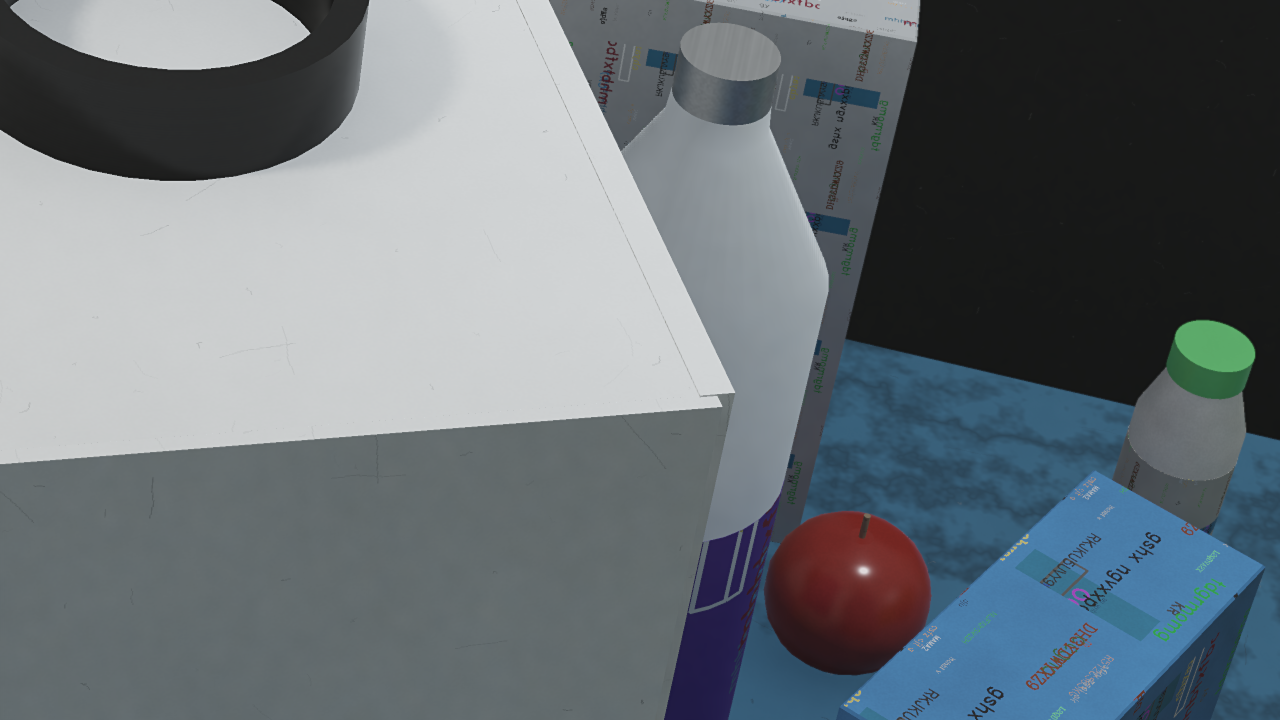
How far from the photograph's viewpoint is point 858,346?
1405 millimetres

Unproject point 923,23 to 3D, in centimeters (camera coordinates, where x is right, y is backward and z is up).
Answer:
(14.0, -167.0, 16.6)

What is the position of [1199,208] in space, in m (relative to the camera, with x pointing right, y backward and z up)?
(0.282, -1.706, 0.076)

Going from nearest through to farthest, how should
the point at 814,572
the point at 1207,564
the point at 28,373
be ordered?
the point at 28,373 → the point at 1207,564 → the point at 814,572

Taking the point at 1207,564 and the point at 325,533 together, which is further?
the point at 1207,564

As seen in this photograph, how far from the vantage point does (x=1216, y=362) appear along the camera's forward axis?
123.7 centimetres

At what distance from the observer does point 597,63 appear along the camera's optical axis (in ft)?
3.855

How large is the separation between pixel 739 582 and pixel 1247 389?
0.740m

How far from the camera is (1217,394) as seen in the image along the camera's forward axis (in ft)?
4.068

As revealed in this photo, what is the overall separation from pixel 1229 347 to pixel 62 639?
65.3 cm

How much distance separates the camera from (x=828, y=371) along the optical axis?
124.7 cm

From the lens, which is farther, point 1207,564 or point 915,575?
point 915,575

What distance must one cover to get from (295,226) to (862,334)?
1083 mm

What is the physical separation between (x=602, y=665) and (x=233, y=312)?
11.5 cm

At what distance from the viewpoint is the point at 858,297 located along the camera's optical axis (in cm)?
177.7

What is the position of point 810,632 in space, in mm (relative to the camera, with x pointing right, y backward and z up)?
(61, -1219, -98)

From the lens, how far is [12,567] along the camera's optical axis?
672mm

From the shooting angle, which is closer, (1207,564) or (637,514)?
(637,514)

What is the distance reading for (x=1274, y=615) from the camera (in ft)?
4.306

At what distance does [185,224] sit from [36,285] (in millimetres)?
39

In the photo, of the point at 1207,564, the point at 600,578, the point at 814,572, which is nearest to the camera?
the point at 600,578

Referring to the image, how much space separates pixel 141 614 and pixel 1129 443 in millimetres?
647

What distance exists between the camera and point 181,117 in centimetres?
72.1
